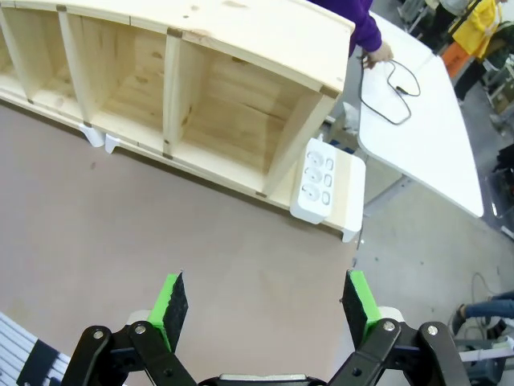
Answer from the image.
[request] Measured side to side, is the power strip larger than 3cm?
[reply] Yep
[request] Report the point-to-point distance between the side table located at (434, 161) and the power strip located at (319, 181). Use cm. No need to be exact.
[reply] 60cm
